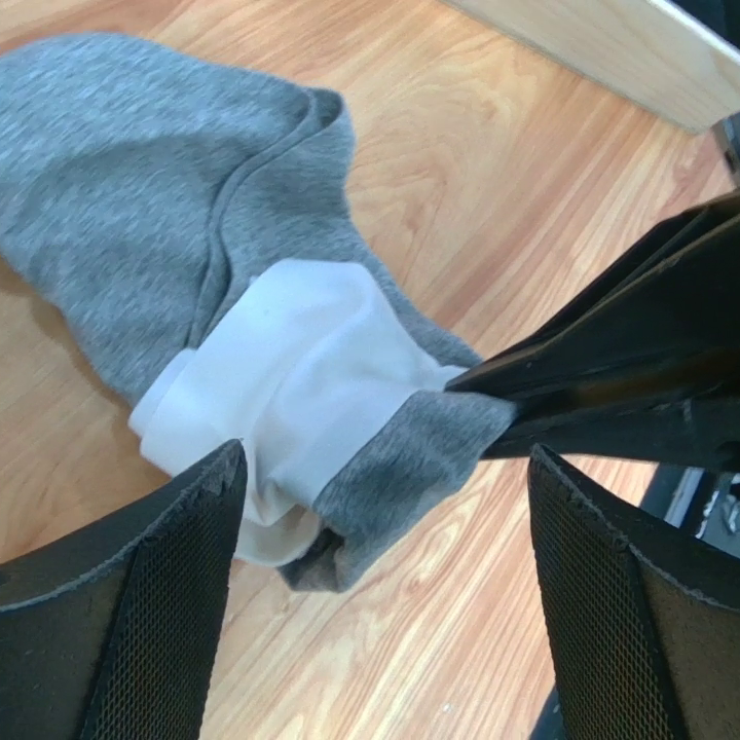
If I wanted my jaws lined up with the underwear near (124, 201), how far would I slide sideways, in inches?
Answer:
Left by 3 inches
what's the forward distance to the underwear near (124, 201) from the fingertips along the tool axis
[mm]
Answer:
65 millimeters
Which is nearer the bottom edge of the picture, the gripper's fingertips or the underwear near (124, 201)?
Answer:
The gripper's fingertips
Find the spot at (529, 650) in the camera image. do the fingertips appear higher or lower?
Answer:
Higher
